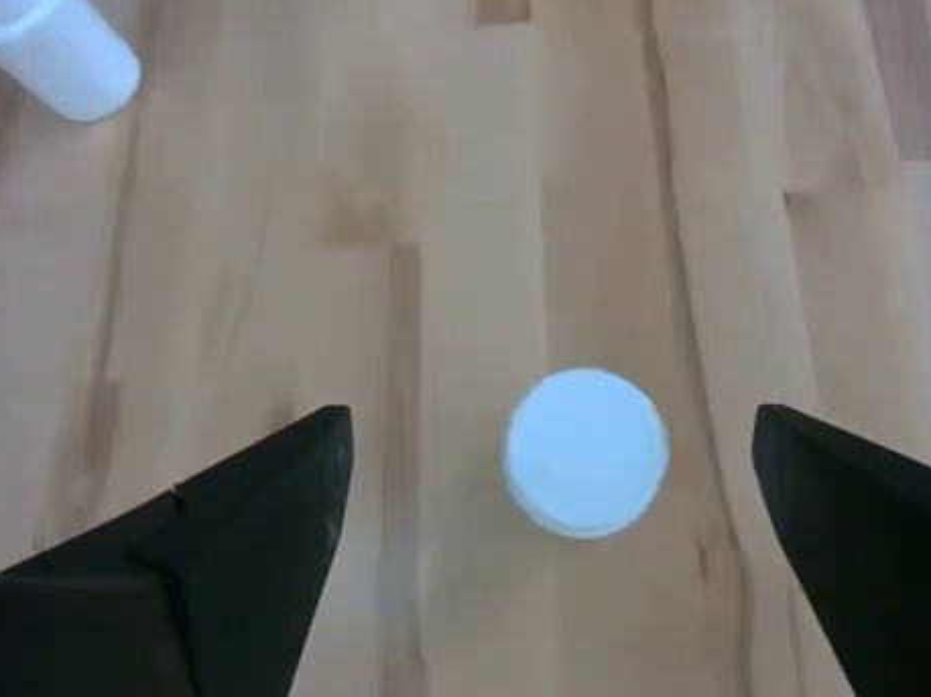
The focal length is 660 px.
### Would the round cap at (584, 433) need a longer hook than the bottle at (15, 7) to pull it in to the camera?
No

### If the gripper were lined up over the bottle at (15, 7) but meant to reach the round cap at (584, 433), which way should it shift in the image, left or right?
Right

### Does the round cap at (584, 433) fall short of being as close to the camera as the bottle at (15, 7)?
No

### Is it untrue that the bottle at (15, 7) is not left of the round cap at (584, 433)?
Yes

